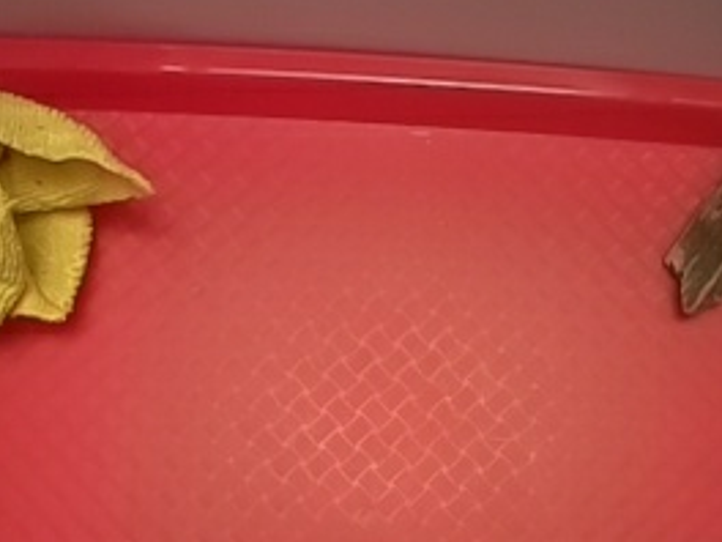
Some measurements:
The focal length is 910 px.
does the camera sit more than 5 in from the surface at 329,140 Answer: Yes.
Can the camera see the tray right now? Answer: Yes.
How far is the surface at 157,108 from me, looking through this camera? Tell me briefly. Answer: The depth of the surface at 157,108 is 12.9 in.
